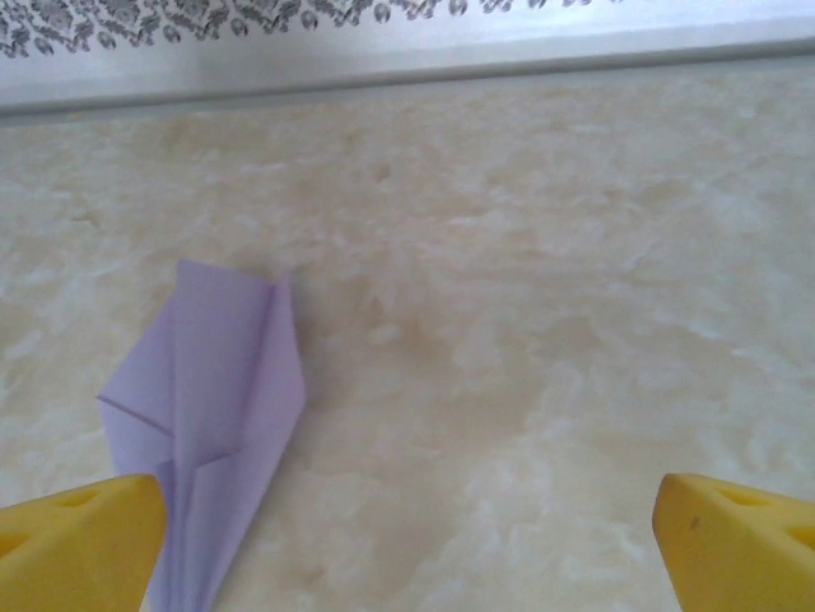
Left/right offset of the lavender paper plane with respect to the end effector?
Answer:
0.107 meters left
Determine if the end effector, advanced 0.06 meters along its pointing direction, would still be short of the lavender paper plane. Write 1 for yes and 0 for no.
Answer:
1
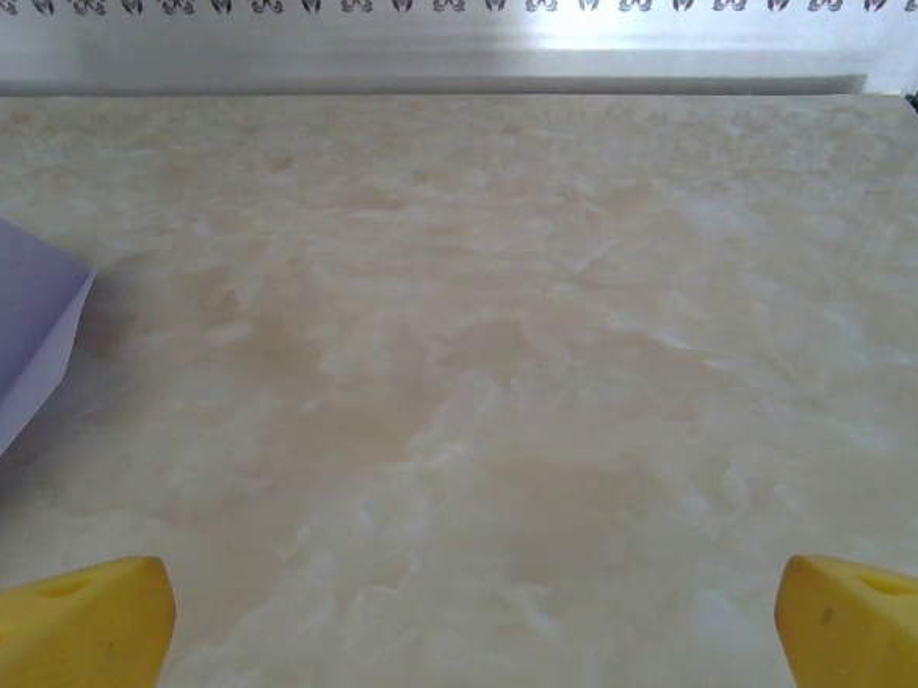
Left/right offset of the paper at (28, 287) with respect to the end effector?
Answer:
0.177 meters left
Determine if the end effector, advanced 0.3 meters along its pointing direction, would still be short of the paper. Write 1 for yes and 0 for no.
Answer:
0
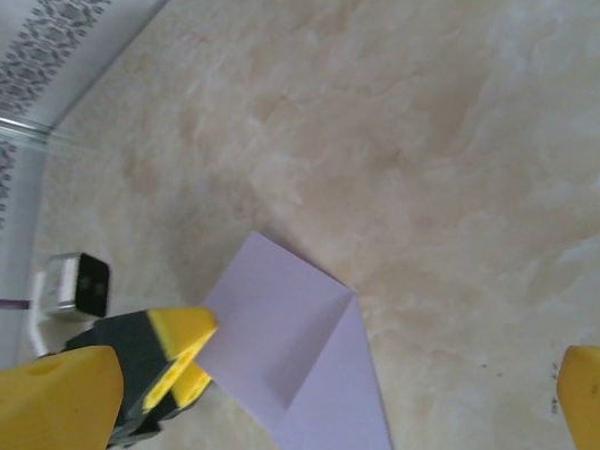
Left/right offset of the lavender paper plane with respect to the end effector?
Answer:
0.031 meters left
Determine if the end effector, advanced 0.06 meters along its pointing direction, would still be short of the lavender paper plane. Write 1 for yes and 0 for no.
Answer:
1
